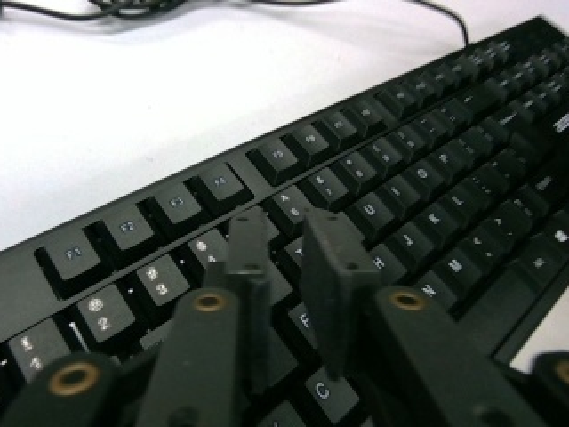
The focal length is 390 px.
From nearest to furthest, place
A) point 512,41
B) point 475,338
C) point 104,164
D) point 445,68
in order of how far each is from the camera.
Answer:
point 475,338, point 104,164, point 445,68, point 512,41

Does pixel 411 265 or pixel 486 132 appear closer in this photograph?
pixel 411 265

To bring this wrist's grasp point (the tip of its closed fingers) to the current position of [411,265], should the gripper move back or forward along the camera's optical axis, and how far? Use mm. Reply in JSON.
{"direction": "forward", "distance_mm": 39}

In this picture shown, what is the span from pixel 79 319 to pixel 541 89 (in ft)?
0.928

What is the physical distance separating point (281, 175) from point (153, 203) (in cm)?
5.2

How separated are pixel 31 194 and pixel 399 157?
0.157m

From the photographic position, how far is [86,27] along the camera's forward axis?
0.669ft

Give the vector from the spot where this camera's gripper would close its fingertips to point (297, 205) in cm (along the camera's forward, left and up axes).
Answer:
(3.5, -0.5, 1.1)

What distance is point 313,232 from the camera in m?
0.094

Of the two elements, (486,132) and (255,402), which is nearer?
(255,402)

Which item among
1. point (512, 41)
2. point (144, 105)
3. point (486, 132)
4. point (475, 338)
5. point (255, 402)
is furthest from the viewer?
point (512, 41)

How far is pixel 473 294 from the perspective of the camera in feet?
0.528

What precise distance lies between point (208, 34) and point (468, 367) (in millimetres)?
228

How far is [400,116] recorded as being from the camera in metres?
0.199

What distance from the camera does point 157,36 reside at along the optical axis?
21.6 centimetres

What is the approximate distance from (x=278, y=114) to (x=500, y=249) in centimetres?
12.2

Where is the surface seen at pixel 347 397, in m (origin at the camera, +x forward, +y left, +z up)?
(0.119, -0.019, -0.056)

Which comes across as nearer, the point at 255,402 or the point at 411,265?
the point at 255,402

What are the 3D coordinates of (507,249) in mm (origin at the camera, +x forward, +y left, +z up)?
(171, -94, -15)

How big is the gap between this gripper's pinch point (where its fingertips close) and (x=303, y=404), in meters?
0.049

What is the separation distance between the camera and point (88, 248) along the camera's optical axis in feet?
0.384

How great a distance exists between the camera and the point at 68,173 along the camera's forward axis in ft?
0.505

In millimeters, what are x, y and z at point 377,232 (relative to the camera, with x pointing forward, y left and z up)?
(155, -36, -7)

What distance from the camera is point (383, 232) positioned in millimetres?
159

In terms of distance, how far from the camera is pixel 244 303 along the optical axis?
0.246ft

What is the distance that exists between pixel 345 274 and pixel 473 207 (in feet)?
0.410

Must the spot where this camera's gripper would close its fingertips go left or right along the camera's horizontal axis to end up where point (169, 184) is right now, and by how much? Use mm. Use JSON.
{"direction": "left", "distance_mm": 43}
